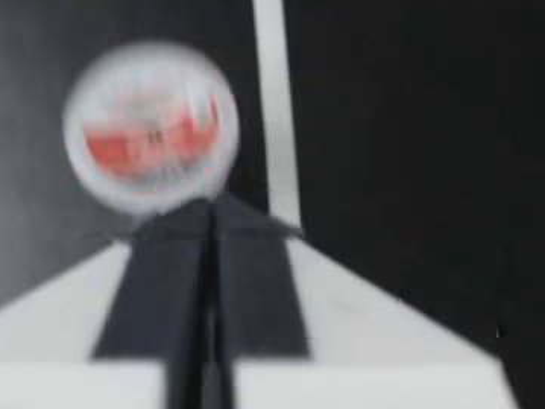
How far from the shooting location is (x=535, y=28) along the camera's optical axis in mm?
330

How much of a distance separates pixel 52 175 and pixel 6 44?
0.05 meters

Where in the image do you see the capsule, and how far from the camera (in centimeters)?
[152,128], 29.3 centimeters

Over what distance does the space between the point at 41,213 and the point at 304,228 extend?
8.6cm

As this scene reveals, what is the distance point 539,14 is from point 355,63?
0.208 feet

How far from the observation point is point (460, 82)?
12.74 inches

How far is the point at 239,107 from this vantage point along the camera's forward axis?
0.32 meters

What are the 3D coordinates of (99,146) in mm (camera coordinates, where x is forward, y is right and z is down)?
(292, -53, -18)

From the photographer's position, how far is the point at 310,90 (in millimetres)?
323

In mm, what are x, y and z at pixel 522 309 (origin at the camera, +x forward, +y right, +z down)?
(299, 76, 32)

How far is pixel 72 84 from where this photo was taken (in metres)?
0.33

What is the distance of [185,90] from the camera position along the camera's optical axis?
0.30m

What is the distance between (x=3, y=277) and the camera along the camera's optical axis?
308 millimetres

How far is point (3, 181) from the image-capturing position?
31.9 cm

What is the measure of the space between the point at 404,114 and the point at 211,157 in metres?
0.07
